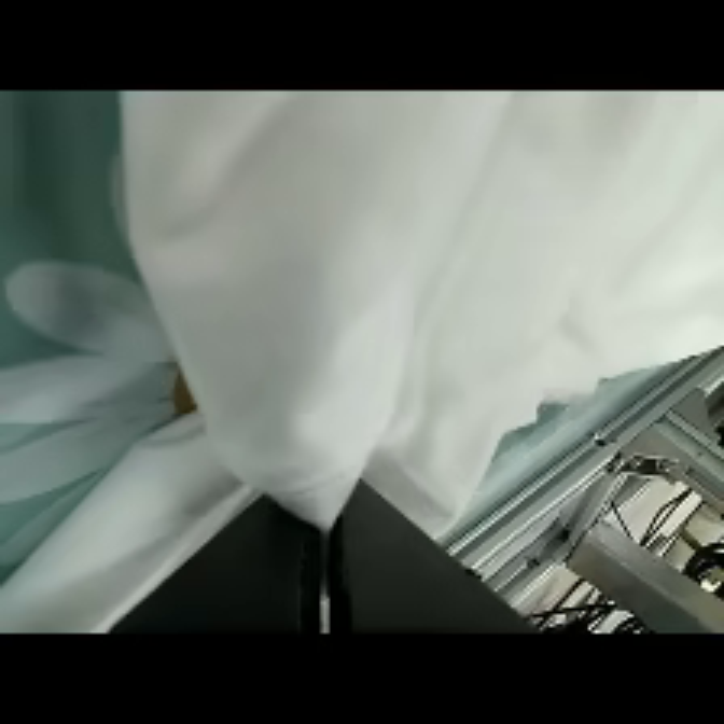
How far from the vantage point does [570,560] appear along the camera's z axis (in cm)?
48.7

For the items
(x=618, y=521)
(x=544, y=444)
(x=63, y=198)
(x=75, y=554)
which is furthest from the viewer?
(x=618, y=521)

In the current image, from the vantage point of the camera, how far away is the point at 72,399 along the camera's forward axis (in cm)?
13.9

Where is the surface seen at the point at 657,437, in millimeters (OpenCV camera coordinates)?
(167, 33, 405)

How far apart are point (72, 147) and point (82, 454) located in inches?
2.49

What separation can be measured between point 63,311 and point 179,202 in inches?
1.02

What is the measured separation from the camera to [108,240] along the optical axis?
12.2 cm

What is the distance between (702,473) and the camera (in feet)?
1.291

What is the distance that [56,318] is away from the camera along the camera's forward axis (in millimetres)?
126

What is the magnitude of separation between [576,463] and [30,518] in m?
0.314

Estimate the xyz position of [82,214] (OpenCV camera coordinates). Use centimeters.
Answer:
(-3.8, -2.4, 11.7)

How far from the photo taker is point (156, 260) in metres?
0.131

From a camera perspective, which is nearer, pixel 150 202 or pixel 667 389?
pixel 150 202

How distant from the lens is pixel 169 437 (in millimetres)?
159

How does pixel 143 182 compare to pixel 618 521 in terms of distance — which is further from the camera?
pixel 618 521

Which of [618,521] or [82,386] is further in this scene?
[618,521]

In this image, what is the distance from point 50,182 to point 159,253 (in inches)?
0.95

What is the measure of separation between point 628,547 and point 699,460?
0.332 feet

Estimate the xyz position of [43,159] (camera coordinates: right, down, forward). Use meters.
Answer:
(-0.041, -0.030, 0.108)

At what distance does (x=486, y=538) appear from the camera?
393 mm

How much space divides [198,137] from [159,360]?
0.044 meters

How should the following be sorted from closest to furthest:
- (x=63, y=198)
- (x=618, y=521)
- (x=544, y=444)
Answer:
(x=63, y=198), (x=544, y=444), (x=618, y=521)

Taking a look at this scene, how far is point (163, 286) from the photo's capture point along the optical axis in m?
0.135
